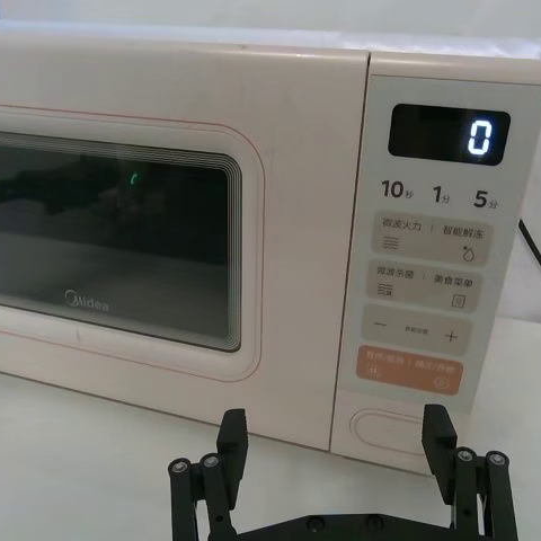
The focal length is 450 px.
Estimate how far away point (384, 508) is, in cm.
27.0
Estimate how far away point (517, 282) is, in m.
0.518
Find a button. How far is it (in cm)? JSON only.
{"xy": [388, 431], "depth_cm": 27.7}
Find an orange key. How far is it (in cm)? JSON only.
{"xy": [410, 367], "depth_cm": 25.7}
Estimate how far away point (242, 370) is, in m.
0.287
